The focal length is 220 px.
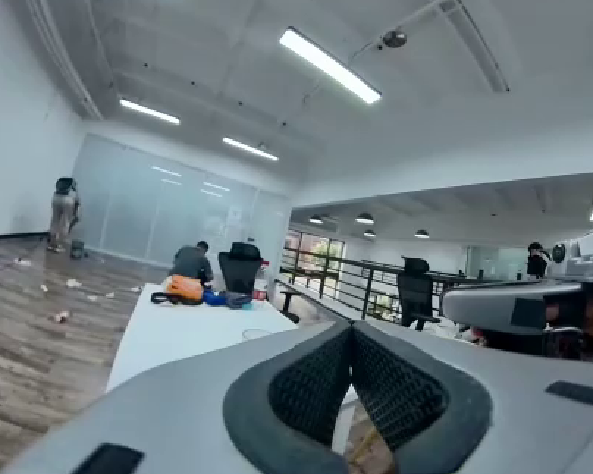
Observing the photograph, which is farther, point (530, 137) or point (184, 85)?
point (184, 85)

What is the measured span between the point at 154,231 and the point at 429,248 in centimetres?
653.3

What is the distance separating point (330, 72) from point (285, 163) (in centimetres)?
437.8

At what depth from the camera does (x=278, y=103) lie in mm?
4208

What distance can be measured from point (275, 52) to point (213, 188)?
352.7 cm

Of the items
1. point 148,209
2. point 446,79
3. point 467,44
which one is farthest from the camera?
point 148,209

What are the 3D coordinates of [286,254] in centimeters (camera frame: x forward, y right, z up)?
(636.4, -27.4, -49.9)

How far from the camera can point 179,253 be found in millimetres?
3341

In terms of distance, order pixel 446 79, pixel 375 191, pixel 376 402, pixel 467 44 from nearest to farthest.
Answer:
pixel 376 402
pixel 467 44
pixel 446 79
pixel 375 191

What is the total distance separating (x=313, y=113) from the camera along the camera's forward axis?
13.810ft

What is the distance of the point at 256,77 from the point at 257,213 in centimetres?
333.4

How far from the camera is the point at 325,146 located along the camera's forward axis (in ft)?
17.76

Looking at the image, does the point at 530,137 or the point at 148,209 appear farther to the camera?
the point at 148,209

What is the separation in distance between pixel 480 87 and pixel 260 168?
5333 millimetres

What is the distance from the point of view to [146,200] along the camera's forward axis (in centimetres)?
482.4

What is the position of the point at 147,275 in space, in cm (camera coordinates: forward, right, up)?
(420.7, -295.8, -78.0)

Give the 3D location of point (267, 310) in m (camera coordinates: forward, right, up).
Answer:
(1.096, -0.146, -0.359)

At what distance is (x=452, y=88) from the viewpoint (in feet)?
7.41

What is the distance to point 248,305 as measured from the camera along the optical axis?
1.06m

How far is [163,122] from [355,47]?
483.0cm

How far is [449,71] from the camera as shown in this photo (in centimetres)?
201.2

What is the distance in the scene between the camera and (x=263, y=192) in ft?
19.84

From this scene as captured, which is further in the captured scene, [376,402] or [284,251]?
[284,251]
